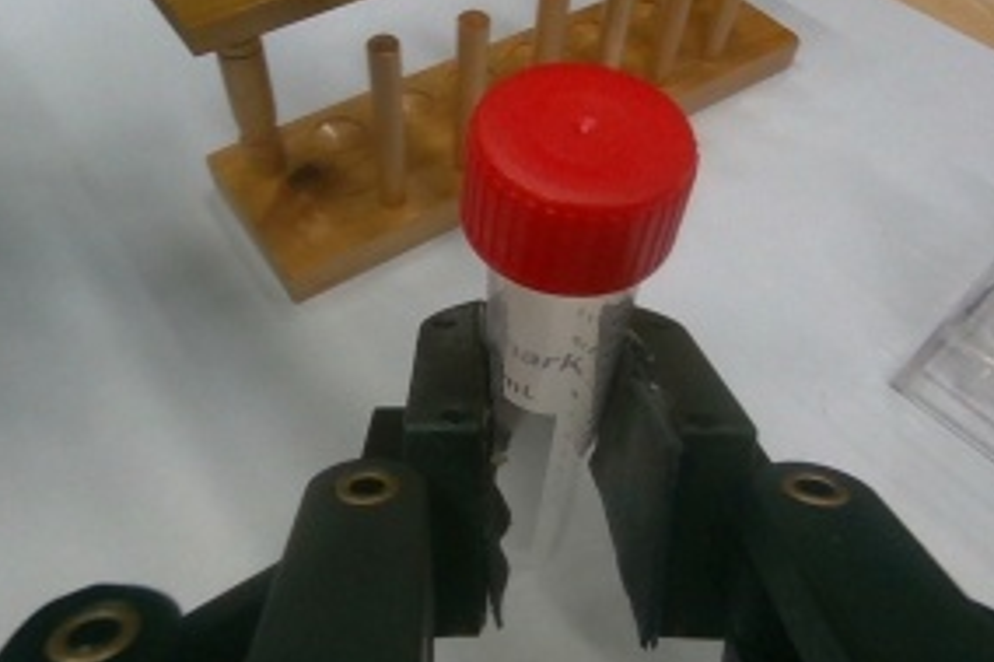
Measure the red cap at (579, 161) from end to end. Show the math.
Physical size ~ 1.8 cm
Opposite edges: (579, 64), (579, 292)
Size in the image = 292 - 64 = 228 px
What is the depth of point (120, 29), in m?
0.344
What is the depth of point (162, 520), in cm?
20.6
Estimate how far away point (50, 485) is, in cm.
21.1
